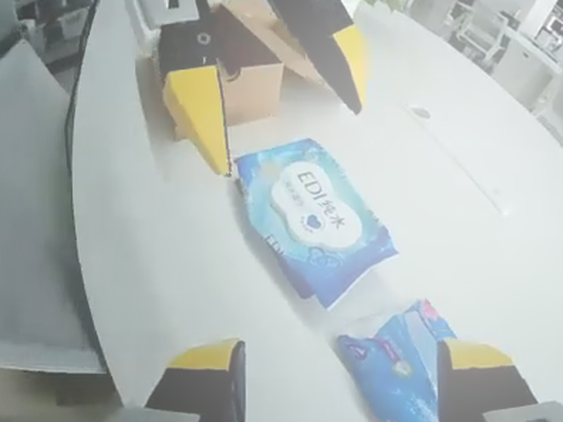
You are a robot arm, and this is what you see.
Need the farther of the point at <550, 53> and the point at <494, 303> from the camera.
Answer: The point at <550, 53>
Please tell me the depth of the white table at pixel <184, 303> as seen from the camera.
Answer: 26.9 centimetres
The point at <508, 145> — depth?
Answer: 52.7 centimetres
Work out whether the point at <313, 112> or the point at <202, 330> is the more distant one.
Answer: The point at <313, 112>
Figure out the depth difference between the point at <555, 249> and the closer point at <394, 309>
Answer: 7.8 centimetres
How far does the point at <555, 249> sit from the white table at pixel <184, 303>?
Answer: 58.8 centimetres
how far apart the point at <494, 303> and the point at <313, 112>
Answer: 39.0 centimetres
